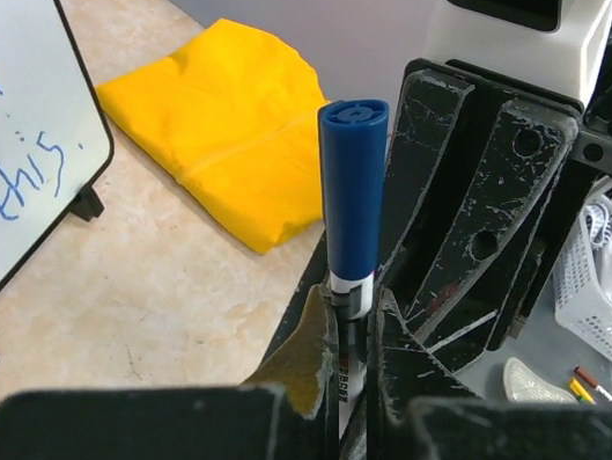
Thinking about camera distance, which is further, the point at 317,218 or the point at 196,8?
the point at 196,8

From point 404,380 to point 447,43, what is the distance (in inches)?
4.87

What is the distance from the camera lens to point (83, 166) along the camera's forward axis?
1.476ft

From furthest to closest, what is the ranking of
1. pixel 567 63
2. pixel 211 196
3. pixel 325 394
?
1. pixel 211 196
2. pixel 567 63
3. pixel 325 394

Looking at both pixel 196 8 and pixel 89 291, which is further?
pixel 196 8

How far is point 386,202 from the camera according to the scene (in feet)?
0.537

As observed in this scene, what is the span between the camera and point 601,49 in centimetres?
14.5

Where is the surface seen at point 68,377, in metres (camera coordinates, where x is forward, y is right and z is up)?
(0.390, -0.176, -0.110)

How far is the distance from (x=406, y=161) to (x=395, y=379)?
96 millimetres

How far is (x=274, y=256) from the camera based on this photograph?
0.561 m

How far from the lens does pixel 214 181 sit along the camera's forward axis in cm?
53.7

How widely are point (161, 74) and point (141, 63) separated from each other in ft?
0.219

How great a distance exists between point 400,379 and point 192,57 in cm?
59.7

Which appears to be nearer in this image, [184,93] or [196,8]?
[184,93]

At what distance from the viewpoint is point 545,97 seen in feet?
0.479

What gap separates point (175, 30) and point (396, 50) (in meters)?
0.313

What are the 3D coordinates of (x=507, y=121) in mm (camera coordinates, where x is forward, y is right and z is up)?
(142, 59, 32)

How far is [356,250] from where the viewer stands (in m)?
0.104

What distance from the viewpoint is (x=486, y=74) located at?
155 millimetres

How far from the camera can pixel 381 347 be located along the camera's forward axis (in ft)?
0.310

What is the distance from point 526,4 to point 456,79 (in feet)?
0.096

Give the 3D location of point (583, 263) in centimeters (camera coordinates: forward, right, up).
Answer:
(74.0, 43.4, -5.2)

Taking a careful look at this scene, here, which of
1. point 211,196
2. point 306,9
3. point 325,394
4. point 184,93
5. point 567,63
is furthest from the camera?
point 306,9
